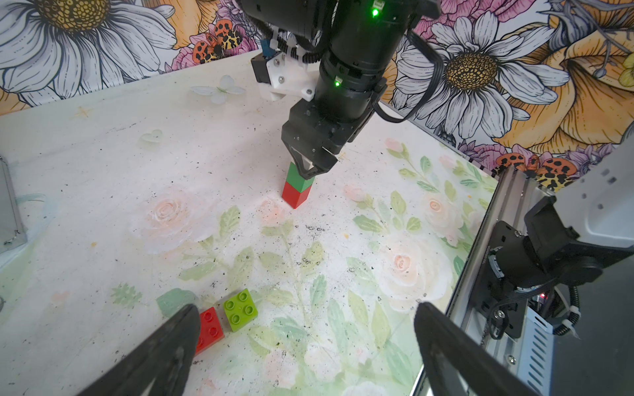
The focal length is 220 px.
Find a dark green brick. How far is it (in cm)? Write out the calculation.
Pixel: (296, 180)
Edge pixels: (288, 171), (309, 186)
Span in the image = sqrt((309 - 288)^2 + (186 - 171)^2) = 26 px
Actual span: about 3.8 cm
Depth = focal length * actual span / span in the image = 220 * 3.8 / 26 = 32.2 cm
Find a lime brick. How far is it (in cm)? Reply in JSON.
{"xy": [241, 311], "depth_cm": 25.3}
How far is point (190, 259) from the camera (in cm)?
29.2
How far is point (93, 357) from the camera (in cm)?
22.3
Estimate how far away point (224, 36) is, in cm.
59.3
